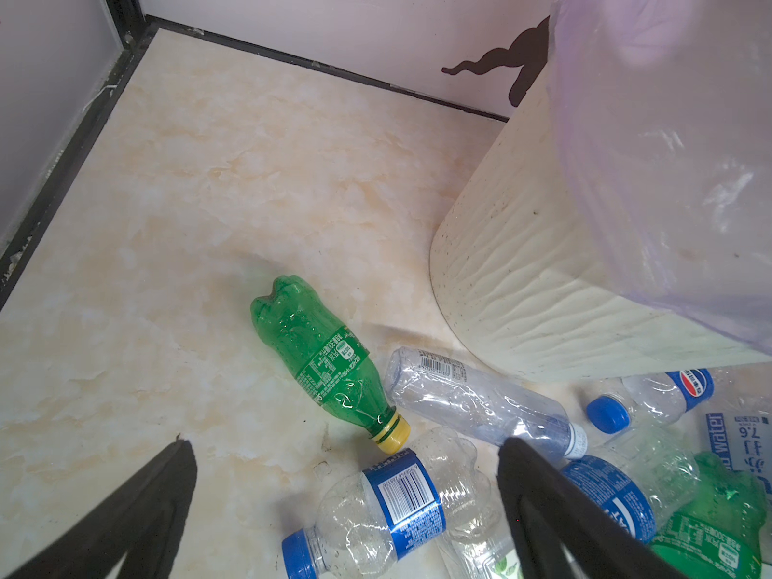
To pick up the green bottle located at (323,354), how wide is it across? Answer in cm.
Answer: 5.7 centimeters
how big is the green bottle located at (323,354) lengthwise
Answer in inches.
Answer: 6.2 inches
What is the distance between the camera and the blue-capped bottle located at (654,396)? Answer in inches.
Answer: 12.5 inches
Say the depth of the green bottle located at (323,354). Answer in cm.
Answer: 25.7 centimeters
